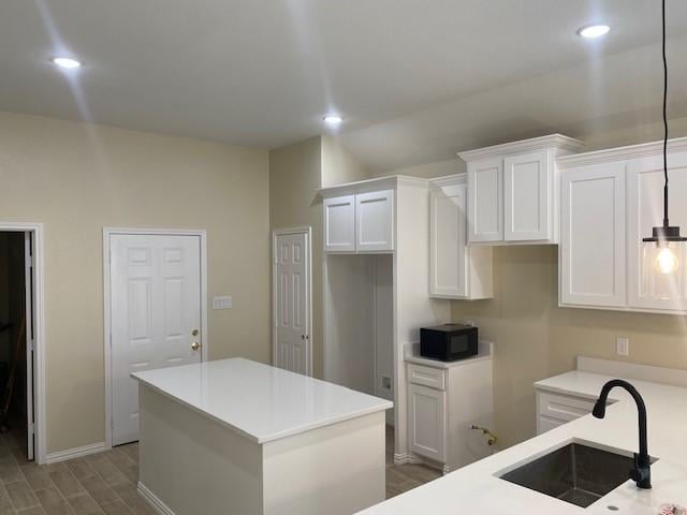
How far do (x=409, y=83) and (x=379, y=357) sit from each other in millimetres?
2784

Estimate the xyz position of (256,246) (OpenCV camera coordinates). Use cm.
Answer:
(-93, -12, 557)

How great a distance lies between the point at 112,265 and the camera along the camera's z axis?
4.64m

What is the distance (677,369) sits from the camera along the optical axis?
322 centimetres

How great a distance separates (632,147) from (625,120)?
0.49m

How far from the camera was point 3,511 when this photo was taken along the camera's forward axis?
349 cm

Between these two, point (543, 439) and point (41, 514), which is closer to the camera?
point (543, 439)

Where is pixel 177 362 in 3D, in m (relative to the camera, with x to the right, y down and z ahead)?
(-1.58, 1.00, 5.02)

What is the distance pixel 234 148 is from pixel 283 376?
281cm

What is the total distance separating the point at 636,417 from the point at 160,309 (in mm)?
3945

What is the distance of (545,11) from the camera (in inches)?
99.2

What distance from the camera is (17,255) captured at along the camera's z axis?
574cm

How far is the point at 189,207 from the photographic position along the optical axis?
16.8 ft

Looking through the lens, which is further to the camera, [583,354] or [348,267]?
[348,267]

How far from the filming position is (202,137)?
5.06m

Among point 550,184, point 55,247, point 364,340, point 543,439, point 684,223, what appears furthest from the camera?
point 364,340

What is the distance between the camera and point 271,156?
18.4 ft

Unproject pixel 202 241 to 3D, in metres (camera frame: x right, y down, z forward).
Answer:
(-1.39, -0.15, 5.19)

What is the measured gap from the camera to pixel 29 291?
439 cm

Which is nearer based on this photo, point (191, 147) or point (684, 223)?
point (684, 223)

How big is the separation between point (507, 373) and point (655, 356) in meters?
1.14

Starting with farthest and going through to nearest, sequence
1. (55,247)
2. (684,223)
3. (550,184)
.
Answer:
(55,247)
(550,184)
(684,223)

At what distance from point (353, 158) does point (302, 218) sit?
0.78 m
